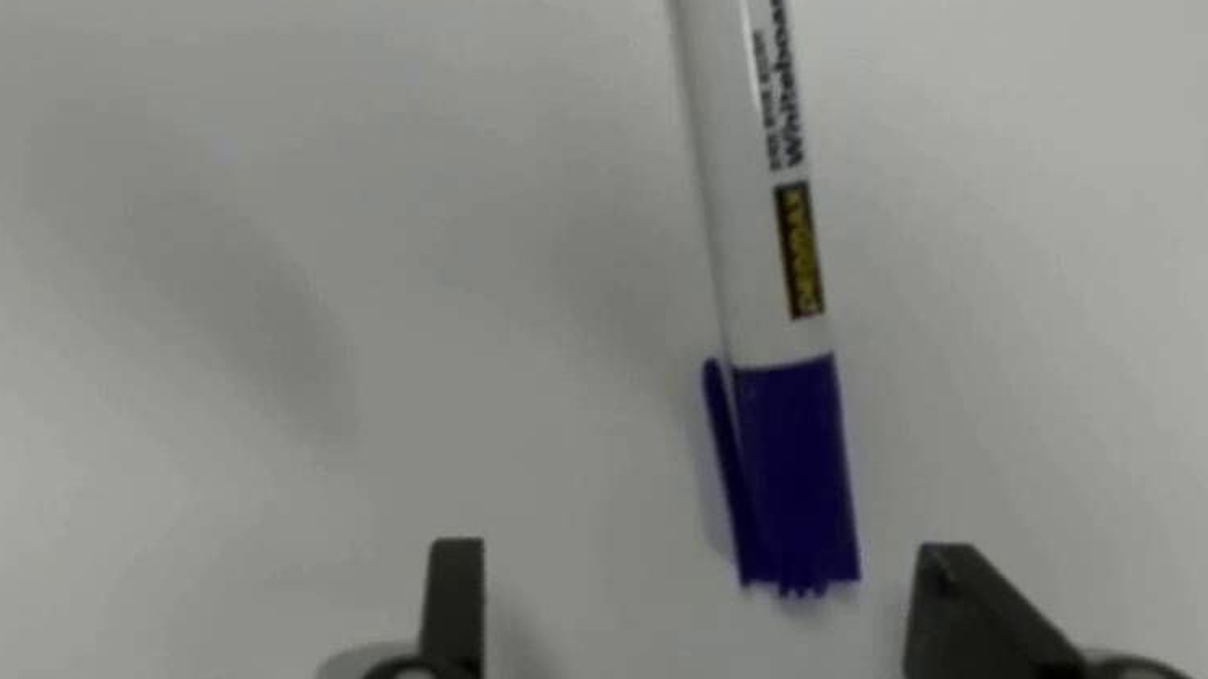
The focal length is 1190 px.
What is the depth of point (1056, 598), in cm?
19.8
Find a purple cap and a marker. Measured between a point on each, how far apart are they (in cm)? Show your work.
Purple cap: at (802, 480), depth ~ 18.9 cm
Marker: at (757, 136), depth ~ 18.3 cm
Offset across the image ~ 5.4 cm
Depth offset = 18.9 - 18.3 = 0.6 cm
Distance = sqrt(offset across the image**2 + depth offset**2) = sqrt(5.4**2 + 0.6**2) = 5.4 cm
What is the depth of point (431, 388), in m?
0.198
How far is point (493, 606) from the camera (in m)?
0.206
